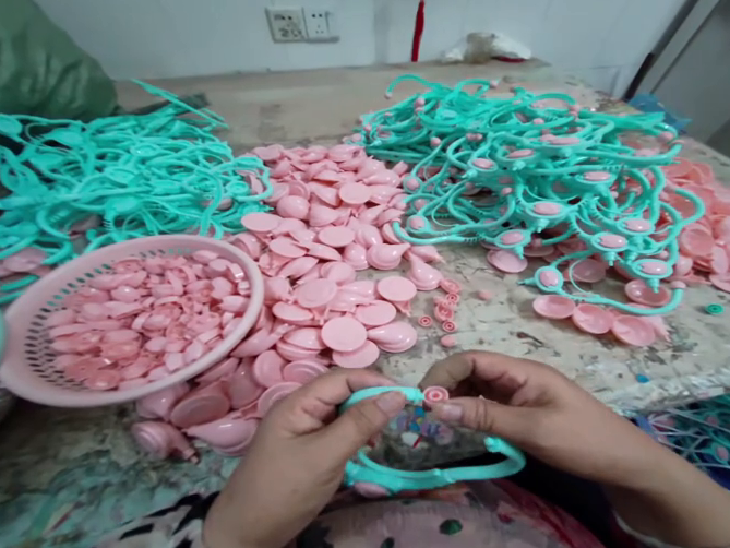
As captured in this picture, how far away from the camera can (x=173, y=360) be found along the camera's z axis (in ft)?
1.05

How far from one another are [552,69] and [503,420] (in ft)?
3.98

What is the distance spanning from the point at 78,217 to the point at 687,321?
80.7cm

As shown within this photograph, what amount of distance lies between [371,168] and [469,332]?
37.2cm

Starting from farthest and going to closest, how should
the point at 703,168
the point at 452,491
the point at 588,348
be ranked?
the point at 703,168 > the point at 588,348 > the point at 452,491

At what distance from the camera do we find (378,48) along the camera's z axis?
95.7cm

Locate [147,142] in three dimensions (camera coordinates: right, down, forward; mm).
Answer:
(-356, -288, 588)

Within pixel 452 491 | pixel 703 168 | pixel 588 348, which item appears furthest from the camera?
pixel 703 168

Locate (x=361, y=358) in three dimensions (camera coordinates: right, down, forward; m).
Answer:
(-0.001, 0.111, 0.346)

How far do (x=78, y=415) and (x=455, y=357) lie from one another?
378mm

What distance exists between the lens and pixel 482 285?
0.42m

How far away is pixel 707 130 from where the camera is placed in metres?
1.42

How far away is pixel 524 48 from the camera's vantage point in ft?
3.23

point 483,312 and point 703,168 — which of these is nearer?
point 483,312

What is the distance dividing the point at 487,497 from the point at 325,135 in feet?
2.54

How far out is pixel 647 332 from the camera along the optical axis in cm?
35.4

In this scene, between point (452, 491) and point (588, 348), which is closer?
point (452, 491)

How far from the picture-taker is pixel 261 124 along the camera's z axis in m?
0.75

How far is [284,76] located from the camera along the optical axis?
988mm

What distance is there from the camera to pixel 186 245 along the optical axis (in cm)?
39.1

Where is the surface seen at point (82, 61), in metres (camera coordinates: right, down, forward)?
(-0.486, -0.490, 0.620)

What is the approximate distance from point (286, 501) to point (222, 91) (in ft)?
3.71
